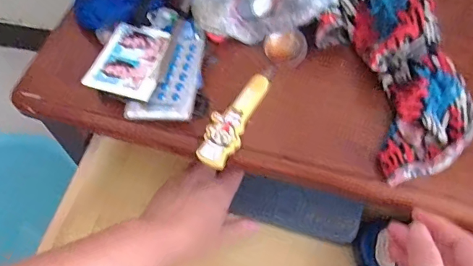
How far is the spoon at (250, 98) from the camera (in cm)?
39.7
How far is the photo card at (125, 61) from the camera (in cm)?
40.2
